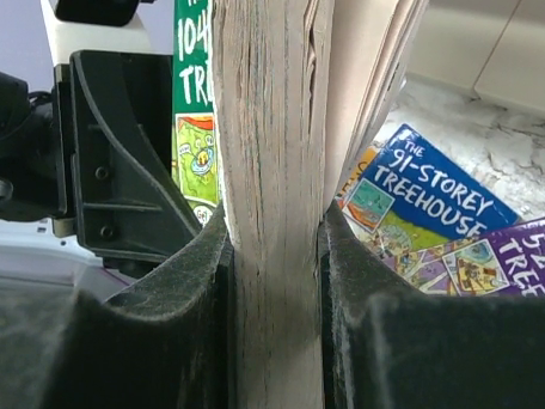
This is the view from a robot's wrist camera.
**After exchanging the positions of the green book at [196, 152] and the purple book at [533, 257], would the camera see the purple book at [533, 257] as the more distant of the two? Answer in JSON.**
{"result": "no"}

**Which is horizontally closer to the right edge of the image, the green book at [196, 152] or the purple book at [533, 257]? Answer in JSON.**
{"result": "the purple book"}

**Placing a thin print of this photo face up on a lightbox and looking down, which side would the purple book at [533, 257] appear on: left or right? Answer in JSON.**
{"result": "right"}

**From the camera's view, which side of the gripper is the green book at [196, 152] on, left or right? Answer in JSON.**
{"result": "left"}

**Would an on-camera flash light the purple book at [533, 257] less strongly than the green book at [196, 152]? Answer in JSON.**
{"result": "yes"}

